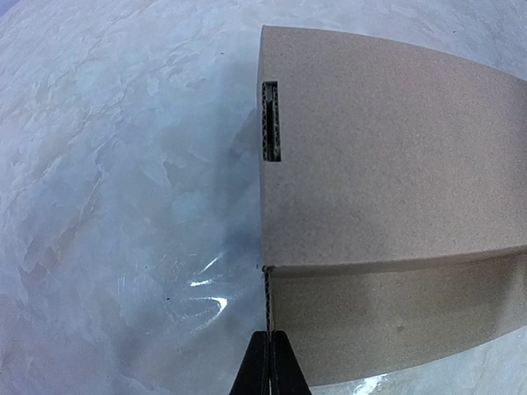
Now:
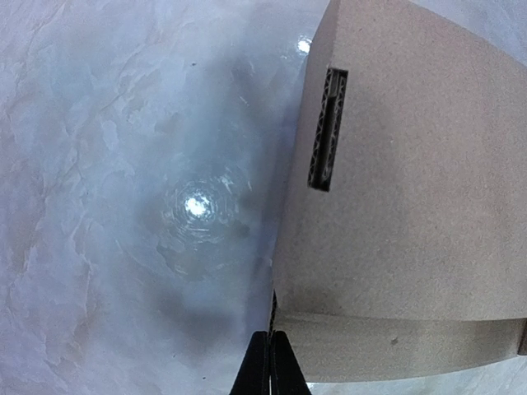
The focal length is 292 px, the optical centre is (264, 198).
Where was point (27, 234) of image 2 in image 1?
[58, 148]
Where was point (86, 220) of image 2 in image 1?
[114, 139]
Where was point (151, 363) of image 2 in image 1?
[122, 274]
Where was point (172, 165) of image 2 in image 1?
[192, 108]
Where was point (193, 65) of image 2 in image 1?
[222, 53]
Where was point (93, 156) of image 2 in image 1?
[135, 98]
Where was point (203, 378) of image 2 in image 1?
[167, 300]
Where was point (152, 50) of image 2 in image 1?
[195, 43]
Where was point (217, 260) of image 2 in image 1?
[210, 177]
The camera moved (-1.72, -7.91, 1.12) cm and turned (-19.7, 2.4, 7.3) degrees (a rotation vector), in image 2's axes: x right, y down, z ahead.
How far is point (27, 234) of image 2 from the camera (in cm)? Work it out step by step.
In image 1: (58, 148)
Lens distortion: too large to triangulate
Depth ~ 11.3 cm
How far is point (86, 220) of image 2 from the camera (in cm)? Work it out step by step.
In image 1: (114, 139)
Lens distortion: too large to triangulate
Depth ~ 11.5 cm
